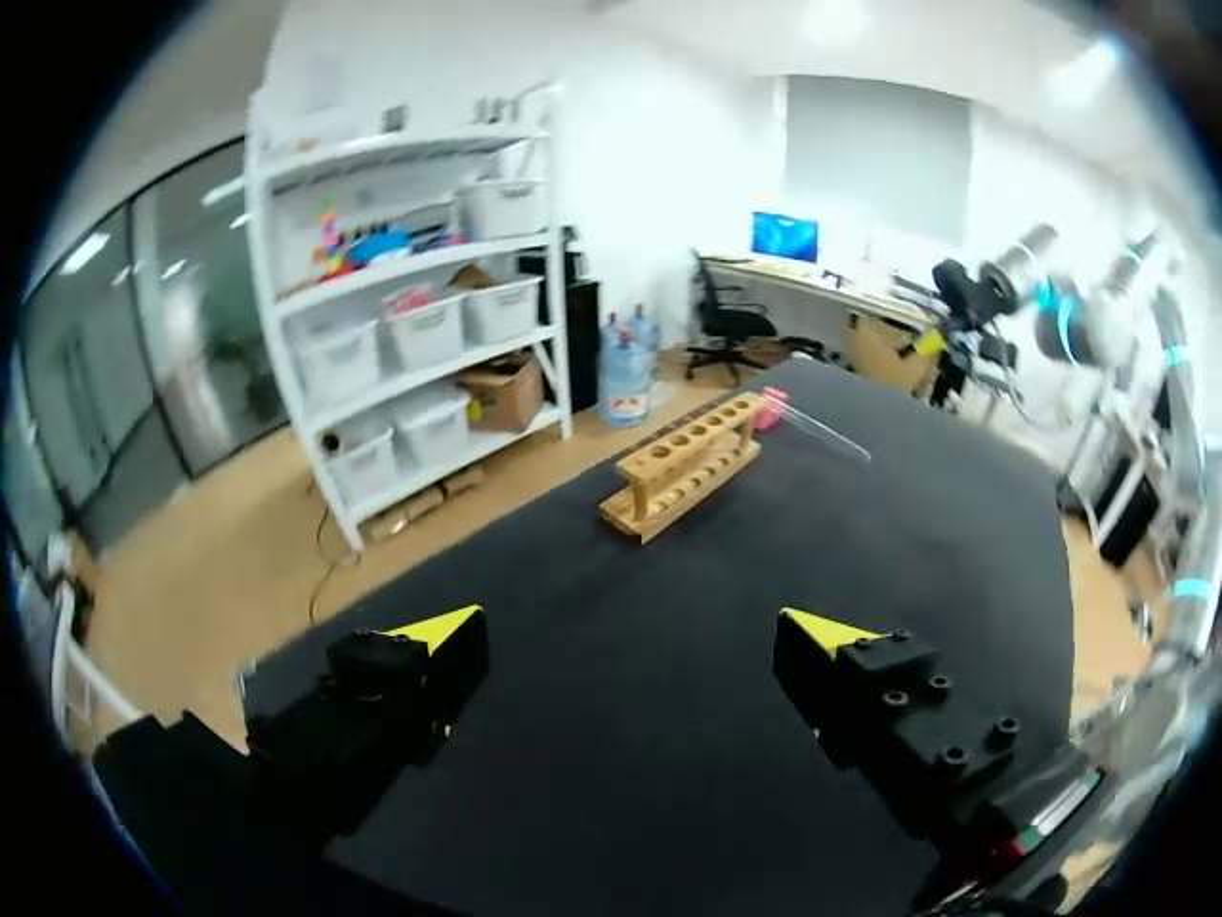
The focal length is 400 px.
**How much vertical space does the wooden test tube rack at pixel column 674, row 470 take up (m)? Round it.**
roughly 0.09 m

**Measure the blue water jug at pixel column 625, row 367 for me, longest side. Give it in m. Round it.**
roughly 0.51 m

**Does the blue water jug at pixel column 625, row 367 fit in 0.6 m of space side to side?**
yes

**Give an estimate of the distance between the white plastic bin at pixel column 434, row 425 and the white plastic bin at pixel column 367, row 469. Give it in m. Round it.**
roughly 0.32 m

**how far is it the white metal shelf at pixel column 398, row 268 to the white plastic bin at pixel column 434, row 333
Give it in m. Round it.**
roughly 0.28 m

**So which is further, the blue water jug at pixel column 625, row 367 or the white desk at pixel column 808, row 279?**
the white desk

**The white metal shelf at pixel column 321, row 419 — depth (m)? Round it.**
roughly 1.07 m

